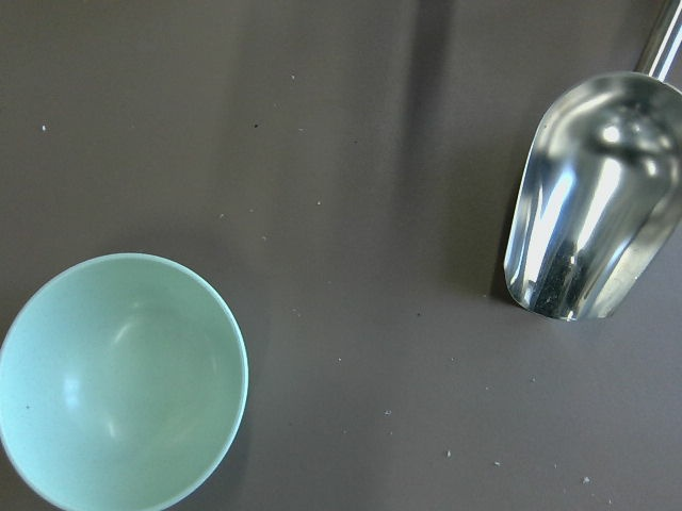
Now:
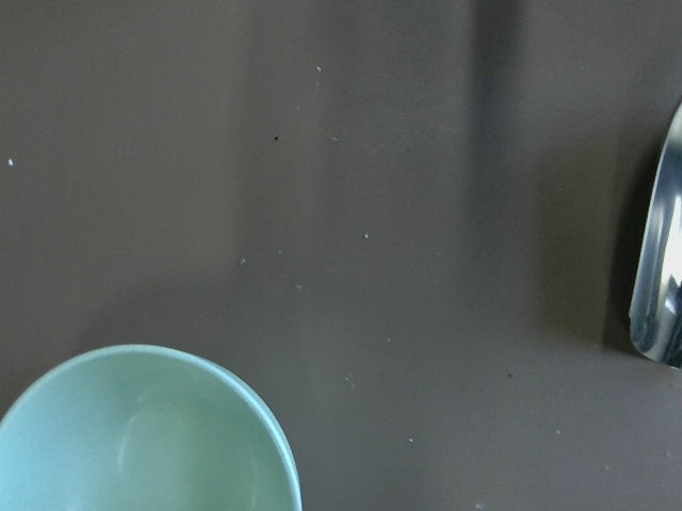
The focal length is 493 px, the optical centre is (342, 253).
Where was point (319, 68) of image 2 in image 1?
[293, 77]
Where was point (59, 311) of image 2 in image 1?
[71, 244]
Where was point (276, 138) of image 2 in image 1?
[256, 126]
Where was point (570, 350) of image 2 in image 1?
[465, 298]
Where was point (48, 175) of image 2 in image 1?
[74, 139]
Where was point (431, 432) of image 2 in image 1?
[355, 355]
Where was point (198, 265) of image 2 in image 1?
[187, 216]
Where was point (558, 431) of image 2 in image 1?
[452, 359]
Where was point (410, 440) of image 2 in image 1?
[339, 360]
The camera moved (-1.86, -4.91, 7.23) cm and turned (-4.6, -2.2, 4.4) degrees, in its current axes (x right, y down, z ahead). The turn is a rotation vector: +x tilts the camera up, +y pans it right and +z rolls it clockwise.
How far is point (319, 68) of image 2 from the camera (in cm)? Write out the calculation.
Same point in image 1: (293, 77)
Lens distortion: small
Corrected for the turn = (293, 77) rotated by (4.6, 2.2, -4.4) degrees = (295, 35)
Shift in y = 35 − 68 = -33 px
Pixels from centre = 35 − 253 = -218 px
Depth = (focal length × move down − pixels from centre × move ahead) / shift = (493 × (-4.91) − (-218) × 7.23) / (-33) = (-2420.63 − (-1576.14)) / (-33) = -844.49 / (-33) = 25.6 cm
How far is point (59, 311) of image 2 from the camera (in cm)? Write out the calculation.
Same point in image 1: (71, 244)
Lens distortion: small
Corrected for the turn = (71, 244) rotated by (4.6, 2.2, -4.4) degrees = (93, 225)
Shift in y = 225 − 311 = -86 px
Pixels from centre = 225 − 253 = -28 px
Depth = (focal length × move down − pixels from centre × move ahead) / shift = (493 × (-4.91) − (-28) × 7.23) / (-86) = (-2420.63 − (-202.44)) / (-86) = -2218.19 / (-86) = 25.8 cm
